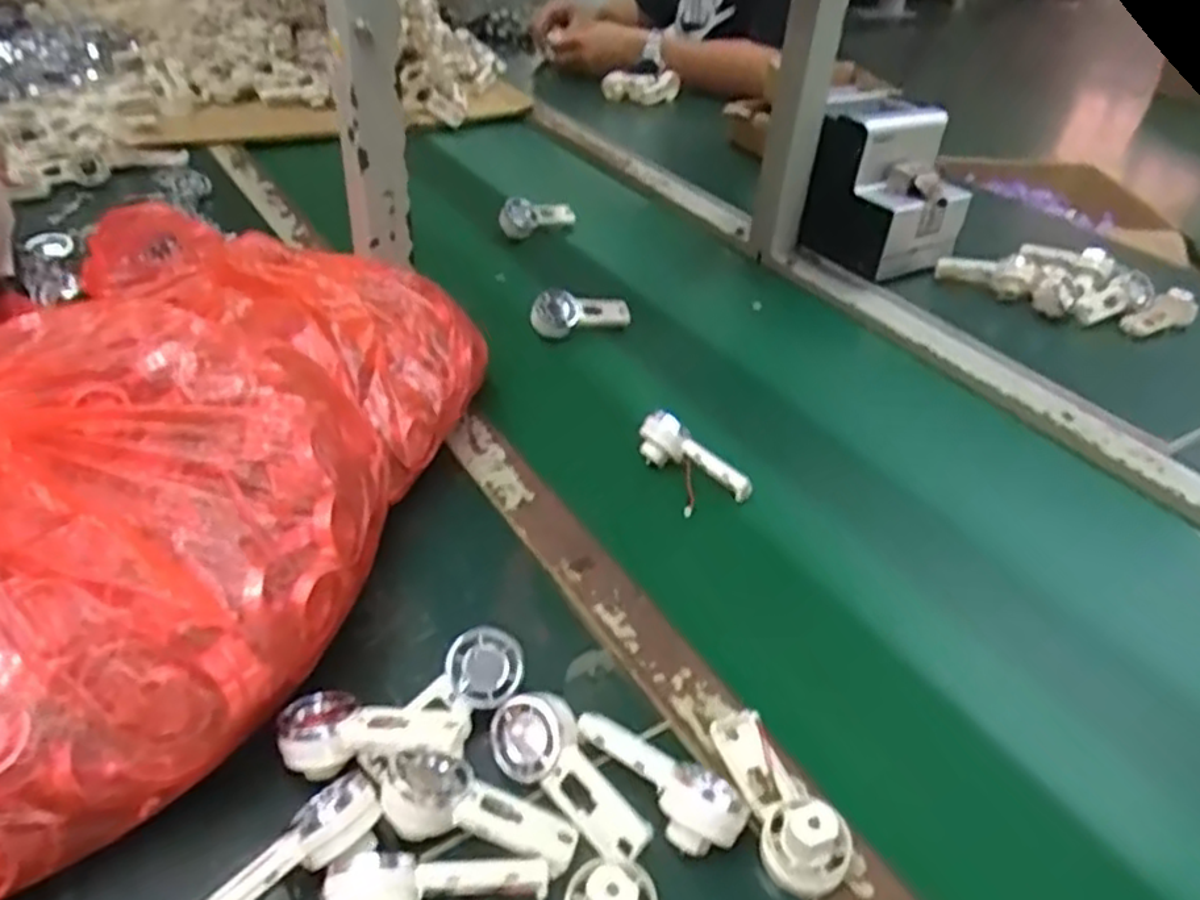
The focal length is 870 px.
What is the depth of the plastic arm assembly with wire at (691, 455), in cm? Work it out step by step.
Opposite edges: (645, 417), (746, 501)
Physical size ≈ 9.6 cm
Size in pixels = sqrt((746 - 645)^2 + (501 - 417)^2) = 131 px
Depth = focal length * physical size / size in pixels = 870 * 9.6 / 131 = 63.8 cm
